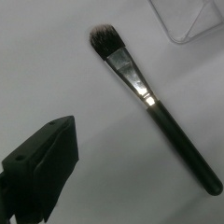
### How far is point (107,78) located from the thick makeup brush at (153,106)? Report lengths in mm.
39

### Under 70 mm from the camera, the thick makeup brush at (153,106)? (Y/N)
N.

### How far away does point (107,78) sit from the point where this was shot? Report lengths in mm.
147

